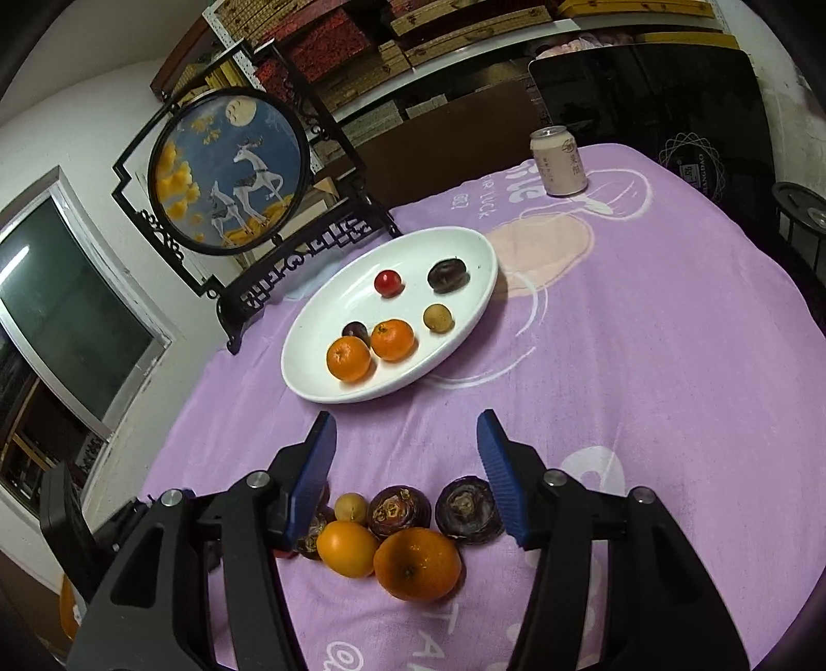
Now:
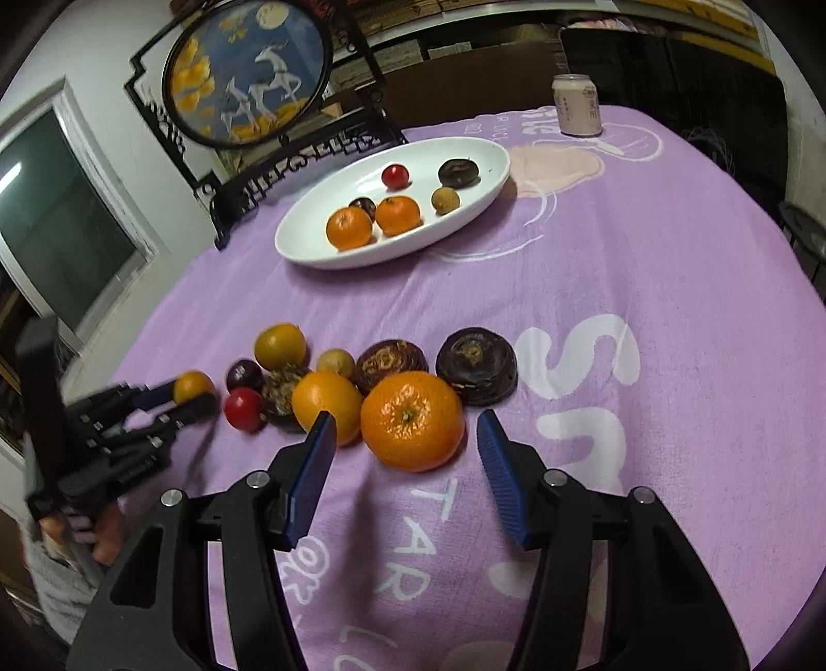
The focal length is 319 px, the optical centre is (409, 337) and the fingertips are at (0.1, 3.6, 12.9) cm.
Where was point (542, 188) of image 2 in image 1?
[532, 282]
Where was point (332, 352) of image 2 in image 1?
[347, 497]
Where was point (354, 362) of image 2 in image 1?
[367, 505]
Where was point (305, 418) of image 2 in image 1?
[328, 559]
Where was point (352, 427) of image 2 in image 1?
[368, 567]
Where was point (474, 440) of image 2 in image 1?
[470, 574]
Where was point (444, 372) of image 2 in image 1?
[440, 524]
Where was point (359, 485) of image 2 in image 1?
[381, 607]
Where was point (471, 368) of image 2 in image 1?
[463, 521]
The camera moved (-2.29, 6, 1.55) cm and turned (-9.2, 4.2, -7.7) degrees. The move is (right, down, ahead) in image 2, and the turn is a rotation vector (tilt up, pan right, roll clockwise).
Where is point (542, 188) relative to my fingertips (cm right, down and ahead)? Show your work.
Same point in image 1: (532, 282)
Lens distortion: too large to triangulate
Depth by eye ≈ 25.9 cm
Right of the camera ≈ 12.6 cm
Down from the camera ≈ -14.1 cm
Offset = (right, down, depth) − fingertips = (12.6, -14.1, 25.9) − (0.1, 3.6, 12.9) = (12.5, -17.7, 13.0) cm
Between the fingers? no
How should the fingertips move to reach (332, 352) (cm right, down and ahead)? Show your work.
Same point in image 1: (347, 497)
Lens distortion: too large to triangulate
Depth by eye ≈ 18.4 cm
Right of the camera = (x − centre x) × depth / focal length = (332 − 409) × 18.4 / 319 = -4.4 cm
Down from the camera = (y − centre y) × depth / focal length = (352 − 337) × 18.4 / 319 = 0.9 cm
Offset = (right, down, depth) − fingertips = (-4.4, 0.9, 18.4) − (0.1, 3.6, 12.9) = (-4.5, -2.7, 5.5) cm
Between the fingers? no
